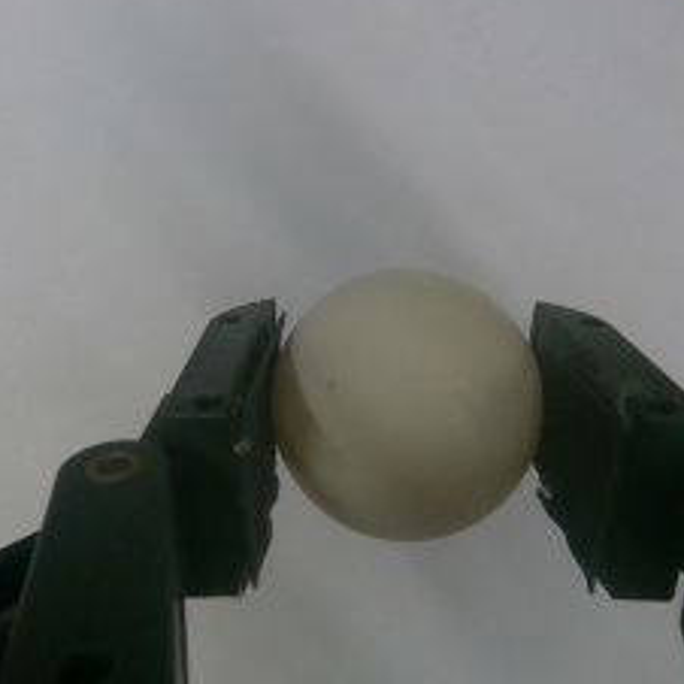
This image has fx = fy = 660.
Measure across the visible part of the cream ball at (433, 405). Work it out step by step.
Actual size ≈ 3.5 cm
Edge pixels: (273, 405), (540, 405)
Size in pixels = 540 − 273 = 267 px
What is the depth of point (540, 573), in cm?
22.7
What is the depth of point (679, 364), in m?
0.252
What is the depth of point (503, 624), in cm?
22.2
